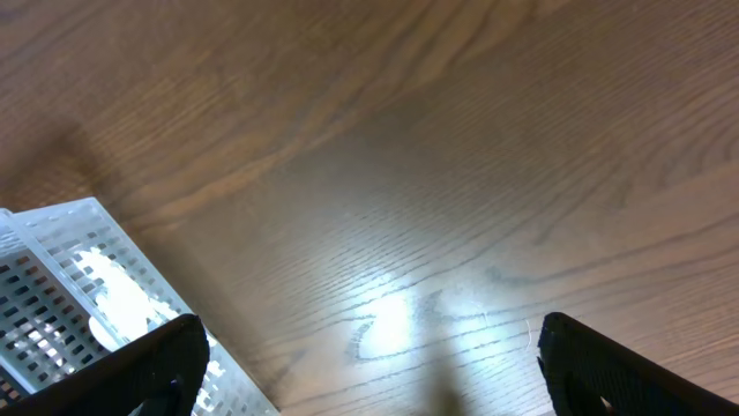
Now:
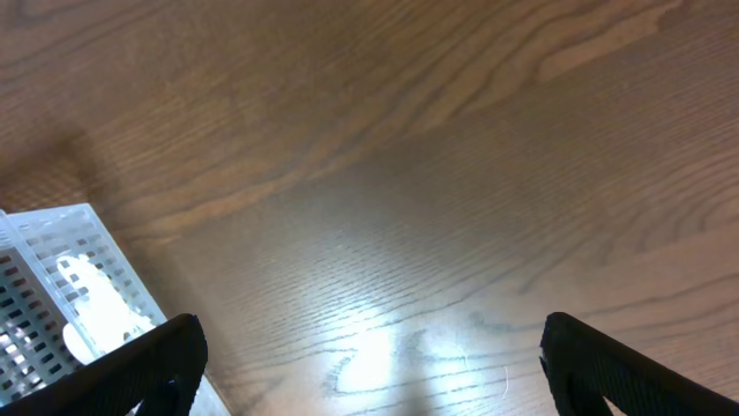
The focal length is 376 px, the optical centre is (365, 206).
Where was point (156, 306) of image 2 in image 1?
[173, 292]
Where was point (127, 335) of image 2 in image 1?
[149, 320]
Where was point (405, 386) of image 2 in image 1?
[427, 347]
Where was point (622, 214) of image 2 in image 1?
[639, 151]
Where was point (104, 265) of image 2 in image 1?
[117, 255]
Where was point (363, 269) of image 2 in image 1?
[372, 235]
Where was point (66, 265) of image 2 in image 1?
[79, 258]
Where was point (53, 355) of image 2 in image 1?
[83, 346]
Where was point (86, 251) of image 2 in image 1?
[97, 243]
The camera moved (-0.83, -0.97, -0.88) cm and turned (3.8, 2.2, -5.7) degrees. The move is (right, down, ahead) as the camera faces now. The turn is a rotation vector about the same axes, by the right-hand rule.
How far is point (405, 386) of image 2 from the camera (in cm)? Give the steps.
In image 1: (427, 347)
Lens distortion: small
Corrected for the turn = (427, 347) rotated by (-3.8, -2.2, 5.7) degrees = (398, 380)
Shift in x = 398 − 405 = -7 px, too small to triangulate
Depth ≈ 38.8 cm
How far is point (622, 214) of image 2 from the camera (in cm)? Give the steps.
In image 1: (639, 151)
Lens distortion: small
Corrected for the turn = (639, 151) rotated by (-3.8, -2.2, 5.7) degrees = (619, 203)
Shift in y = 203 − 214 = -11 px
Pixels from centre = 203 − 206 = -3 px
Depth = (focal length × move down − pixels from centre × move ahead) ÷ shift = (376 × (-0.97) − (-3) × (-0.88)) ÷ (-11) = (-364.72 − 2.64) ÷ (-11) = -367.36 ÷ (-11) = 33.4 cm
